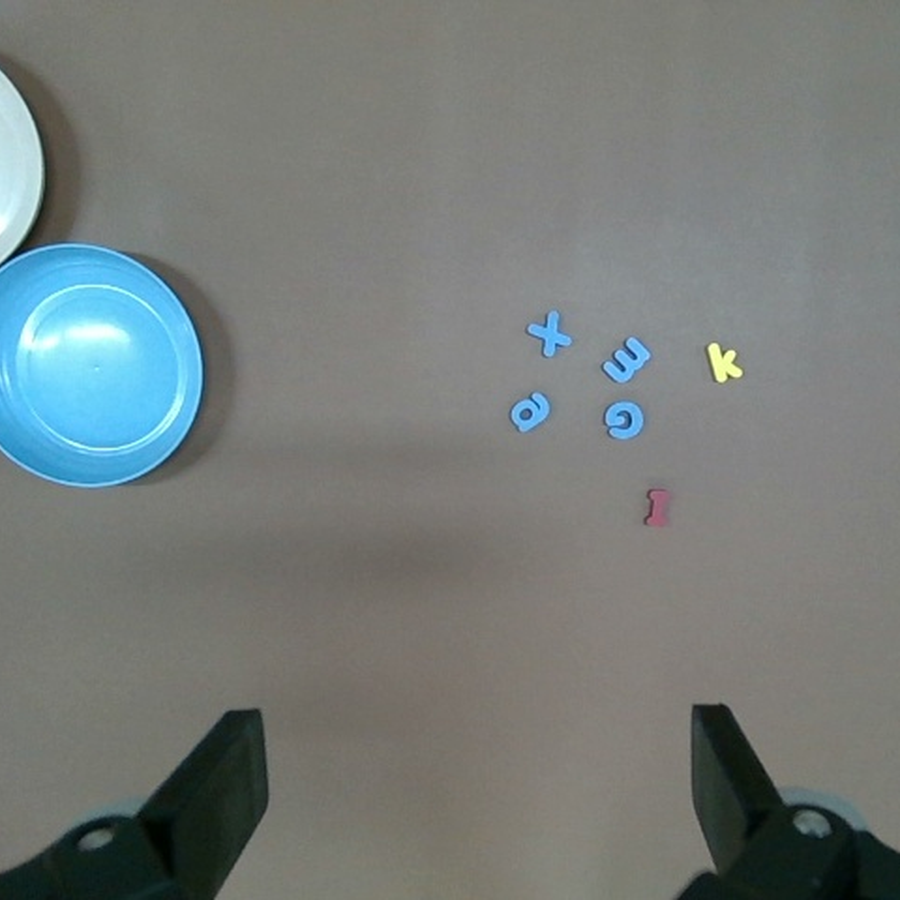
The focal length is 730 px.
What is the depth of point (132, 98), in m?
0.59
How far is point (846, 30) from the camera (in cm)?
58.5
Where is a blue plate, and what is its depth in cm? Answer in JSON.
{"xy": [79, 345], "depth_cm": 60.7}
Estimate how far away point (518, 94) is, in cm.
58.9
